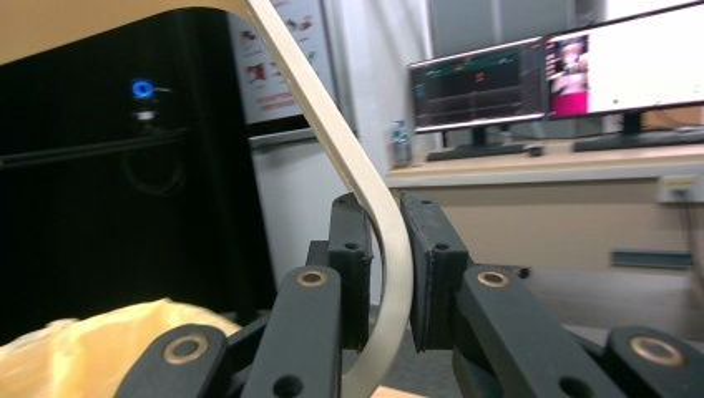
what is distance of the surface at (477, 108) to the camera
166.3 centimetres
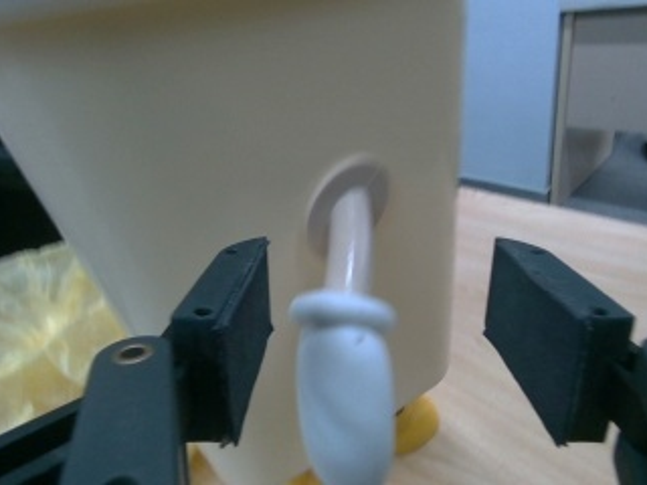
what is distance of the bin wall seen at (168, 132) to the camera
11.7 centimetres
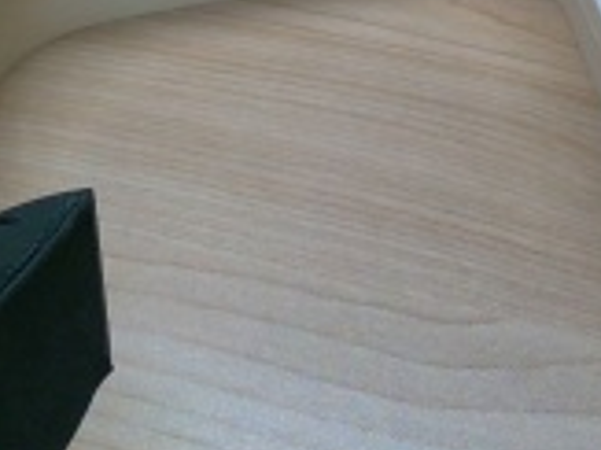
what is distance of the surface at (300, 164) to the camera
20.1 centimetres
